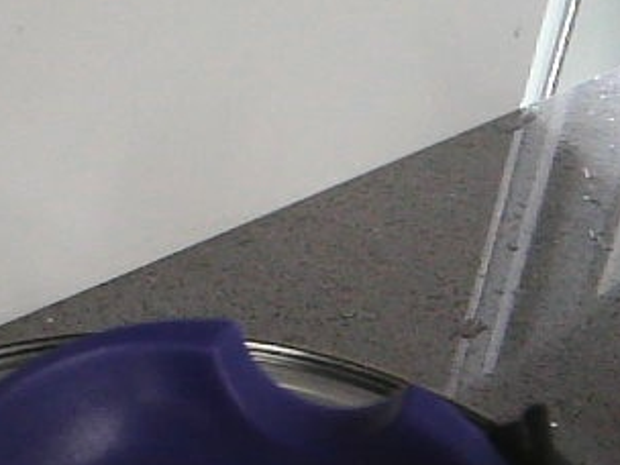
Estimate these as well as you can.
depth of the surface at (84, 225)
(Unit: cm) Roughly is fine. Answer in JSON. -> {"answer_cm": 47}
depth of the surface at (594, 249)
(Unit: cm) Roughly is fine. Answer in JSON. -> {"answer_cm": 60}
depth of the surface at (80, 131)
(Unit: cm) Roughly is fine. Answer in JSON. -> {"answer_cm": 44}
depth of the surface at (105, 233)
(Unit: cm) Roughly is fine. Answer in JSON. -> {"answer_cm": 48}
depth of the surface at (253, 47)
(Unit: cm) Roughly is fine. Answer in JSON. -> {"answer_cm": 51}
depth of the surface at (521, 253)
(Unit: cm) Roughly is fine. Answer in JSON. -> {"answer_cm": 58}
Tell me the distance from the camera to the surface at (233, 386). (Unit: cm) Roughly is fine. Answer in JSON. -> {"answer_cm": 11}
